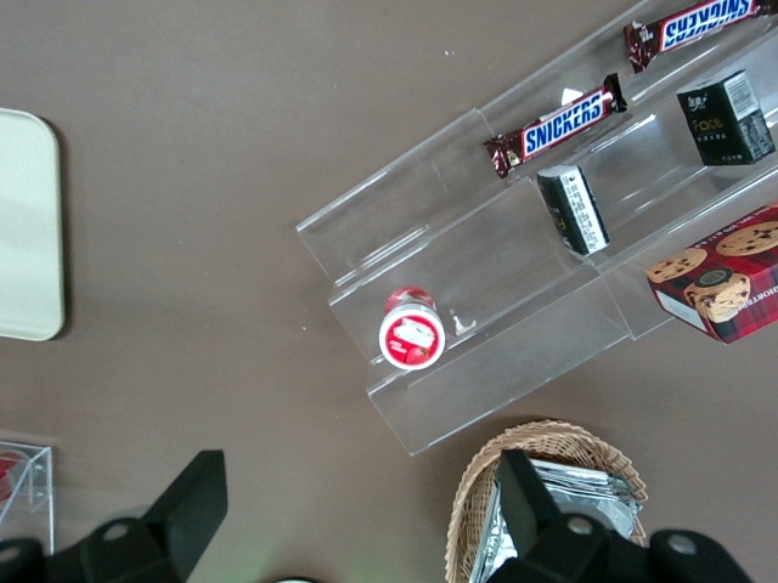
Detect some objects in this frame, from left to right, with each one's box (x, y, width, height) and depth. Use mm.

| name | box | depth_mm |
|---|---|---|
| white plastic tray | [0, 108, 64, 233] | 565 |
| clear plastic tiered shelf | [0, 441, 55, 113] | 605 |
| clear plastic tiered shelf | [298, 0, 480, 453] | 507 |
| white red-capped bottle | [379, 287, 66, 83] | 386 |
| wicker basket | [445, 420, 203, 163] | 566 |
| brown candy bar | [484, 74, 143, 103] | 472 |
| small black box | [537, 165, 72, 90] | 384 |
| brown candy bar | [624, 0, 154, 73] | 440 |
| red cookie box | [645, 202, 133, 142] | 315 |
| small black box | [677, 70, 99, 95] | 373 |

